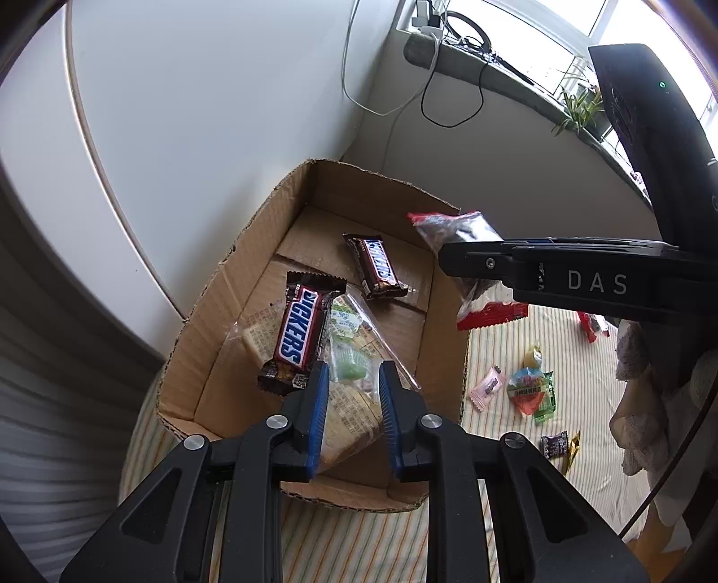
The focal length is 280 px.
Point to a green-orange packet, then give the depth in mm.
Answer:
[531, 394], 220 mm

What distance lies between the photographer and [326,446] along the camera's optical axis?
0.146m

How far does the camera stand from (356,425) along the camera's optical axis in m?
0.155

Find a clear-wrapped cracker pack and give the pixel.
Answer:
(354, 421)

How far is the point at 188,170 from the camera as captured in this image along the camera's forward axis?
14.3cm

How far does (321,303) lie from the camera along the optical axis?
16.9cm

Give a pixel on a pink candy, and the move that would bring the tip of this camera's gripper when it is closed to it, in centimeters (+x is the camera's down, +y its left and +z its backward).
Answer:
(487, 388), offset (4.9, -12.5, -9.7)

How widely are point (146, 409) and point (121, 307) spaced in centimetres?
9.9

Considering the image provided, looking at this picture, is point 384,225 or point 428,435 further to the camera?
point 384,225

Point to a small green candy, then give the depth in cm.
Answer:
[348,365], 17.3 cm

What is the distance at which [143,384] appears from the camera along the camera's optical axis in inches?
6.49

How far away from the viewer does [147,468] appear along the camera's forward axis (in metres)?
0.136

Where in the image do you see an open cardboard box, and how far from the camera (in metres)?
(215, 314), 0.173 metres

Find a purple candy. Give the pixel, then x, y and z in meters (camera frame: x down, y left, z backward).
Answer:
[554, 446], at (0.158, -0.214, -0.205)

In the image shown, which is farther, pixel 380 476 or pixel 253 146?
pixel 253 146

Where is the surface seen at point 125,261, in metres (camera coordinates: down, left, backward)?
(-0.020, 0.125, -0.112)

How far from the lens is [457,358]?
179mm

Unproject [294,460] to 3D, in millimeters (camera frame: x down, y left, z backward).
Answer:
(46, 17, -67)

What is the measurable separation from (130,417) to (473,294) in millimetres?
267

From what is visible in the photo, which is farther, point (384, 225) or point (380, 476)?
point (384, 225)

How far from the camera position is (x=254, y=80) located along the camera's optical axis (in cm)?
15.4

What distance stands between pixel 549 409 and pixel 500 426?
7.2cm

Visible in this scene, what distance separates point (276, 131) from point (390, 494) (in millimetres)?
333
